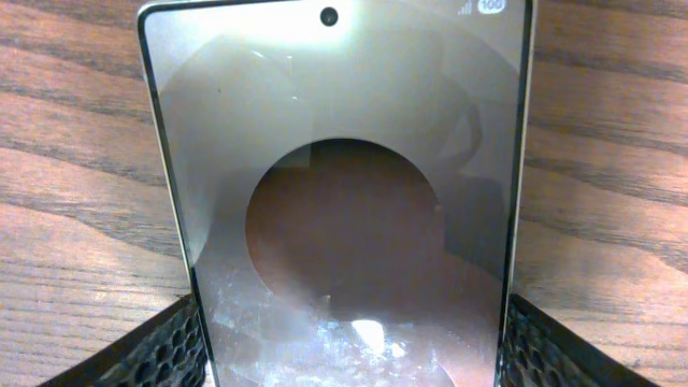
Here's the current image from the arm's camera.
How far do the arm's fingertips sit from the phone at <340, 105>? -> I'd put it at 5.7 centimetres.
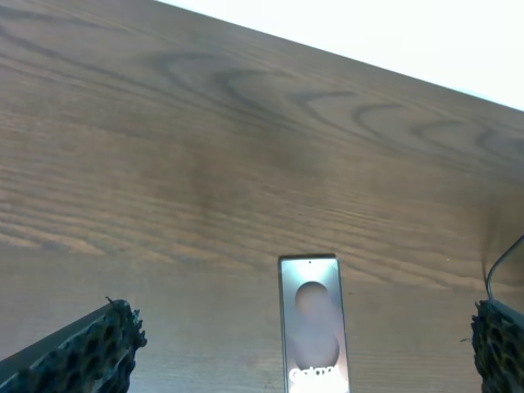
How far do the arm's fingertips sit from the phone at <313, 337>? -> I'd put it at 35.0 centimetres.
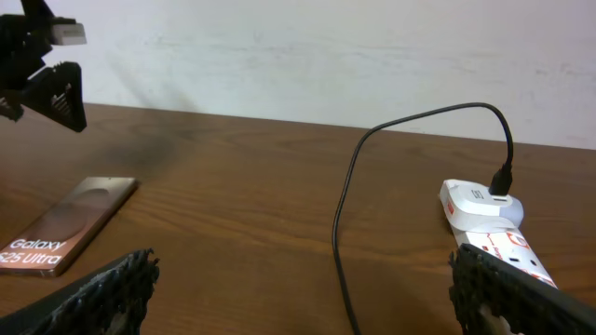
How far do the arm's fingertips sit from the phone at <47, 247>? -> I'd put it at 34.1 centimetres.
